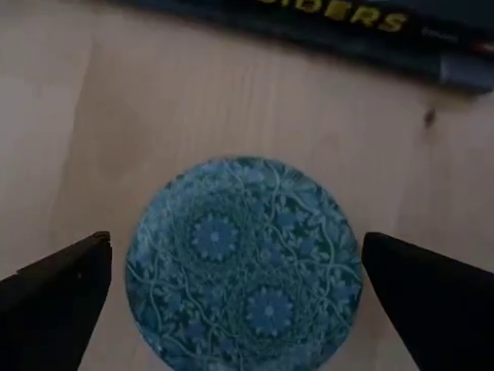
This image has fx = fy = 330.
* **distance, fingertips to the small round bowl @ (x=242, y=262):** 1.7 cm.
